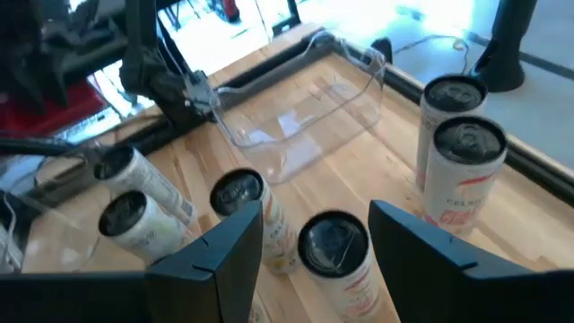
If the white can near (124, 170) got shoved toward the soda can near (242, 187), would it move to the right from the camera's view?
yes
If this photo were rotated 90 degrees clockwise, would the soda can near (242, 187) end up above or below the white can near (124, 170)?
below
